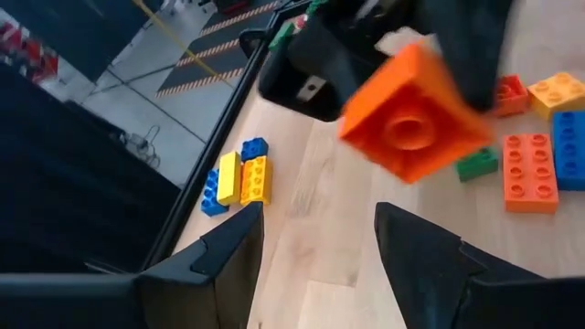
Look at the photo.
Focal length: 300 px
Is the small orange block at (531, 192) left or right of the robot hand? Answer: Right.
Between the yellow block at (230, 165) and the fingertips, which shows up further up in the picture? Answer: The yellow block at (230, 165).
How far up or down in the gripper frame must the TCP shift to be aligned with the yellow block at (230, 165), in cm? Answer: 7.3 cm down.
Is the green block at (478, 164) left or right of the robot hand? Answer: Right.
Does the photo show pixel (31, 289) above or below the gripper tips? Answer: Below.
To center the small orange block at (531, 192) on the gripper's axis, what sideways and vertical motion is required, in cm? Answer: 16.6 cm to the right; 3.6 cm down.
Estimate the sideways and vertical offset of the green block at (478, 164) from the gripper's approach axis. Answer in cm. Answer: 14.5 cm to the right; 2.7 cm down.
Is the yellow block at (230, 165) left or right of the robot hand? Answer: Left.
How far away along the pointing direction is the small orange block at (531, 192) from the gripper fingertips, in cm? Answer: 10.3 cm.
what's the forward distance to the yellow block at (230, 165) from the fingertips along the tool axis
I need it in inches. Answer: 10.3 in.
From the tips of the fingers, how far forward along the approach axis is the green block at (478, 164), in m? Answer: 0.140 m.
